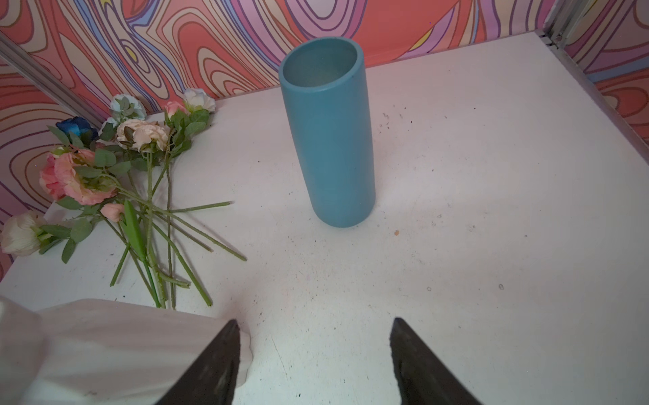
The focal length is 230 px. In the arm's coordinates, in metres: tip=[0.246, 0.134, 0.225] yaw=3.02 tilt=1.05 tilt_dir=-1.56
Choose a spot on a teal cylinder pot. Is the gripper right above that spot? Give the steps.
Teal cylinder pot: at (345, 190)
Spot straight below the gripper: (355, 350)
Error right in the picture ≈ 0.010 m, after correcting for the viewing angle (in raw pixels, the point is left of the landing spot)
Error up in the picture ≈ 0.149 m
Picture right, in the arm's axes = (cos(yaw), sin(yaw)) = (cos(3.02), sin(3.02)) = (-0.993, 0.121)
Picture up, in the arm's axes = (-sin(yaw), cos(yaw)) = (-0.121, -0.993)
Move = error right × picture right + error up × picture up = 0.010 × (-0.993, 0.121) + 0.149 × (-0.121, -0.993) = (-0.028, -0.147) m
New position = tip + move = (0.246, 0.134) + (-0.028, -0.147) = (0.218, -0.013) m
Length of the move = √((-0.028)² + (-0.147)²) = 0.150 m
Lined up (within 0.02 m)? 0.150 ≥ 0.02, so no
